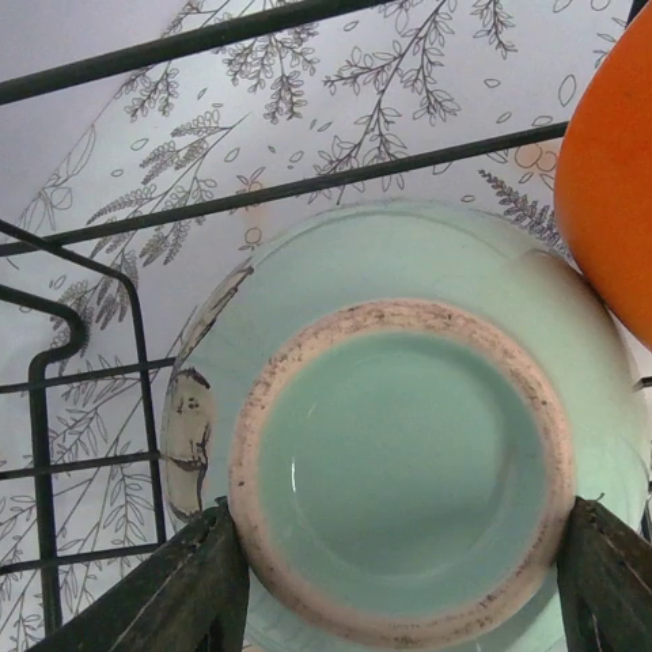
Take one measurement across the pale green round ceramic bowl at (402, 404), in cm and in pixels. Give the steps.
Real span ≈ 8.6 cm
Edge pixels: (163, 427), (643, 427)
Span in pixels = 643 - 163 = 480 px
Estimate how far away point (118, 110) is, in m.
0.215
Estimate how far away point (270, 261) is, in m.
0.102
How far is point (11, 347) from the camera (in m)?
0.210
